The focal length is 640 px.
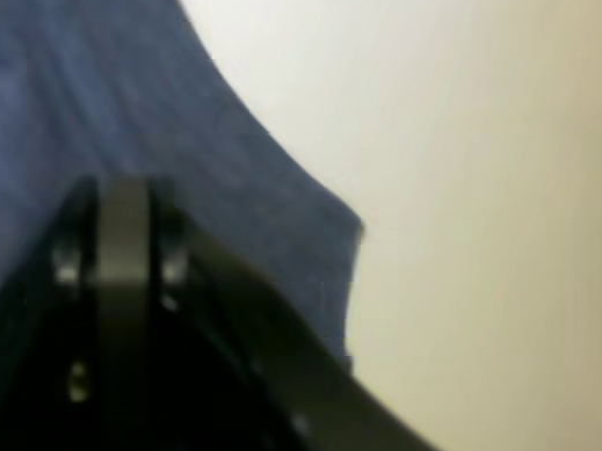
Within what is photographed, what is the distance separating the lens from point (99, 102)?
0.12 m

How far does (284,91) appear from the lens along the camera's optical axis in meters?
0.14

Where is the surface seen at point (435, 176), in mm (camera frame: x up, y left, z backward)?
(11, -29, -151)

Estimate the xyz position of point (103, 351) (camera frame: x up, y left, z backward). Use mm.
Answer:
(-19, 29, -89)

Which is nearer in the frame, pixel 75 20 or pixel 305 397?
pixel 305 397

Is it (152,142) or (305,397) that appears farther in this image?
(152,142)

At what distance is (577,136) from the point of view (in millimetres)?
169

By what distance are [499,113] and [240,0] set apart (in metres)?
0.07

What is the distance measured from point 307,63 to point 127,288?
72mm

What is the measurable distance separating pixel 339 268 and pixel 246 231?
0.074 feet

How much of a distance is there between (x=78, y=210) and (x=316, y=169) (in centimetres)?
5.7

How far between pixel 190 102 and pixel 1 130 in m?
0.04

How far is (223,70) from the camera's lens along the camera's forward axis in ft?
0.43

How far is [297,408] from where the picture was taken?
0.223 ft

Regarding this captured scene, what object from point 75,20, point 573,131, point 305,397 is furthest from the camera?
point 573,131

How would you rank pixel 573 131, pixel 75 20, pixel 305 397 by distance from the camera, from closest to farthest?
1. pixel 305 397
2. pixel 75 20
3. pixel 573 131

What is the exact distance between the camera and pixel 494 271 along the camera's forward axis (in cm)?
15.7

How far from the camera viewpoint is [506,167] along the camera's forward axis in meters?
0.16

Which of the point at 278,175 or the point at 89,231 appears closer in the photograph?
the point at 89,231

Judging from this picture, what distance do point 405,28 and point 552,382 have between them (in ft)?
0.29

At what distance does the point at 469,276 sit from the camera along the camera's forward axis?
15.4cm

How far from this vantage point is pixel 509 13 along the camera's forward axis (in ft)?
0.53

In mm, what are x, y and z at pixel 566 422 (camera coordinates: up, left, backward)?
(-47, -62, -165)
